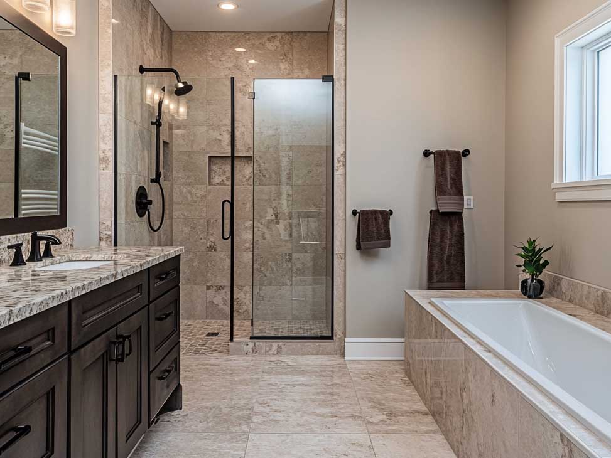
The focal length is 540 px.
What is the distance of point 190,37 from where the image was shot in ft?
16.2

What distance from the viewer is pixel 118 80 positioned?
353 cm

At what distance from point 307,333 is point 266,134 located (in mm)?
1455

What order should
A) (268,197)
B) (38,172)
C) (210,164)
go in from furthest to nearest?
(210,164) → (268,197) → (38,172)

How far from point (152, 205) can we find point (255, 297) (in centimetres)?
110

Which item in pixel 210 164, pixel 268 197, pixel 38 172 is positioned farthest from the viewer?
pixel 210 164

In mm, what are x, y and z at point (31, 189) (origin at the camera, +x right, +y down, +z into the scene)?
(-1282, -187, 2498)

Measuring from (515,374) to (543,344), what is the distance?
107cm

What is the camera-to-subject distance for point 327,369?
3539 mm

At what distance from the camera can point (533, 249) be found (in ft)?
10.4

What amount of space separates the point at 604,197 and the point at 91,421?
8.05ft

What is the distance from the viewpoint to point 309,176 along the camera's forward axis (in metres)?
3.82

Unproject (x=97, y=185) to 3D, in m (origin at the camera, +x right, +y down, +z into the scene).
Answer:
(-1.34, -0.28, 3.45)

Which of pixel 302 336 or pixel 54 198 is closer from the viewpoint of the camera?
pixel 54 198

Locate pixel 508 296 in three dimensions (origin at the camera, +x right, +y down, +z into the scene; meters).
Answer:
(1.22, 0.41, 3.25)

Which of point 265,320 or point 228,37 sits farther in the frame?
point 228,37

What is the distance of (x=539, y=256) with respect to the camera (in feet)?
10.2

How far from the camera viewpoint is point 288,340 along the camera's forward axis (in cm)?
385

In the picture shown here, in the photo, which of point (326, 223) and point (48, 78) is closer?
point (48, 78)

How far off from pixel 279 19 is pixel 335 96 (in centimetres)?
119

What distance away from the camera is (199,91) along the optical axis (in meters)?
4.36

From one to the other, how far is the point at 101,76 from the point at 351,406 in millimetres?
2538

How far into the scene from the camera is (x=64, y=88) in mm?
2827
